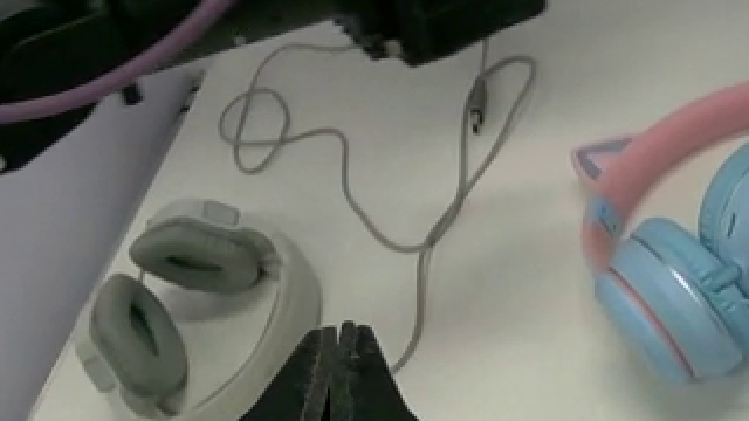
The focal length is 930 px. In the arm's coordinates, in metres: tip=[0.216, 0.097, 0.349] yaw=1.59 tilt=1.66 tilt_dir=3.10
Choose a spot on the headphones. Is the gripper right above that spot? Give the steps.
Headphones: pixel (679, 293)
Spot straight below the gripper: below the picture
Error right in the picture ~ 0.000 m
Error up in the picture ~ 0.192 m
Picture right, in the arm's axes = (cos(yaw), sin(yaw)) = (cos(1.59), sin(1.59)) = (-0.019, 1.000)
Picture up, in the arm's axes = (-sin(yaw), cos(yaw)) = (-1.000, -0.019)
Move = error right * picture right + error up * picture up = 0.000 * (-0.019, 1.000) + 0.192 * (-1.000, -0.019) = (-0.192, -0.004) m
Goal = tip + move = (0.216, 0.097) + (-0.192, -0.004) = (0.024, 0.093) m
Length of the move = sqrt((-0.192)**2 + (-0.004)**2) = 0.192 m
Lined up (within 0.02 m)? 0.192 >= 0.02, so no
